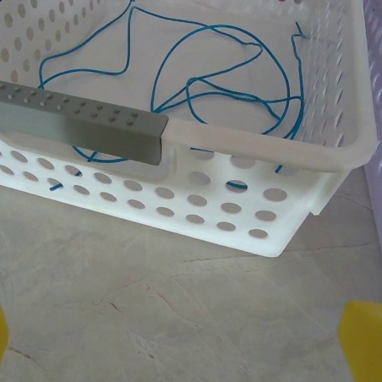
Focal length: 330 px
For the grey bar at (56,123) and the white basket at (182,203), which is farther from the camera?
The white basket is more distant.
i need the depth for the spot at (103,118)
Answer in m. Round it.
The camera is 0.11 metres from the spot at (103,118).
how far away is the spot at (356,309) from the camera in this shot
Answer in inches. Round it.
Maybe 3 inches.
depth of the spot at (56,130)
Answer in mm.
115 millimetres from the camera.
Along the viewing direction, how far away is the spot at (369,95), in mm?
The spot at (369,95) sits about 123 millimetres away.
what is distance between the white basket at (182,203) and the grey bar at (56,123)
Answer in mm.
I get 61 millimetres.
